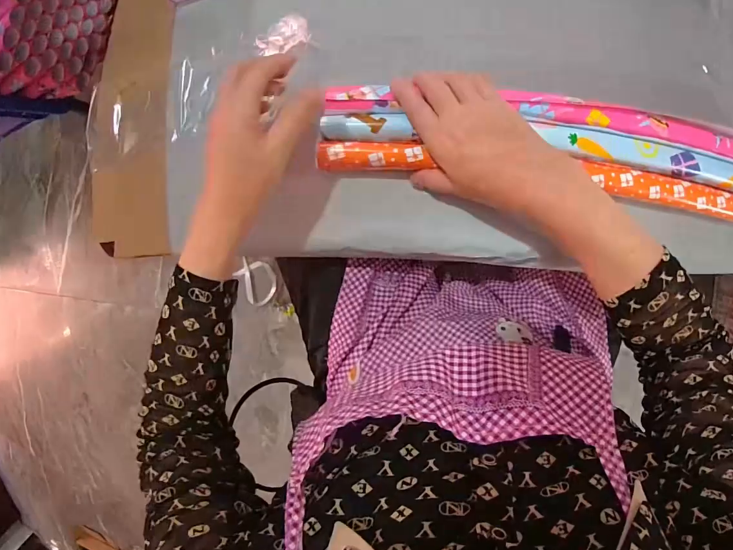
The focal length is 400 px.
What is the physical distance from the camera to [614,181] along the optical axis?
0.980 ft

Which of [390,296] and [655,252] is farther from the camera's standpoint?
[390,296]

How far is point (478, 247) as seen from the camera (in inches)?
13.98

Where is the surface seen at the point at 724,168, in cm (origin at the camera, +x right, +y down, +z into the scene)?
(36.1, -12.4, 27.6)

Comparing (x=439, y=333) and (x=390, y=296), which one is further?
(x=390, y=296)

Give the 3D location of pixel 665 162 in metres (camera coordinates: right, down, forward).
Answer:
(0.274, -0.115, 0.287)

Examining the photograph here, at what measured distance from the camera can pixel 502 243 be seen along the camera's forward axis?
0.350 meters

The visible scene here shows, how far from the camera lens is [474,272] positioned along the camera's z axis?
1.711ft

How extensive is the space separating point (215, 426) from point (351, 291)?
0.208 meters

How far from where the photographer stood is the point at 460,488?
7.58 inches

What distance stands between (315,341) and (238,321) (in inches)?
20.79

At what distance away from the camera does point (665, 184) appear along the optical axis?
11.49 inches

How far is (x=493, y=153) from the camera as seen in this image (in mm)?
268

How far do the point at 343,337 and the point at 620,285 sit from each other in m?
0.290

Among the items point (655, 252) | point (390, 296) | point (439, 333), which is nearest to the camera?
point (655, 252)

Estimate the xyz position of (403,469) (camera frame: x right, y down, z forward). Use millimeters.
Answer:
(20, 117, 221)

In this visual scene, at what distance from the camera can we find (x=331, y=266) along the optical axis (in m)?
0.445

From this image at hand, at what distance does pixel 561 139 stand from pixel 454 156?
0.352ft

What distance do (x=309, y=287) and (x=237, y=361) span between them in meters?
0.584

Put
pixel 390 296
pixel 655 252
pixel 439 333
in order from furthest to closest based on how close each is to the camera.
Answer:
pixel 390 296
pixel 439 333
pixel 655 252

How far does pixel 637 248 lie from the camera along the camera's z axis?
9.76 inches

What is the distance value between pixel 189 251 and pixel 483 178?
8.76 inches
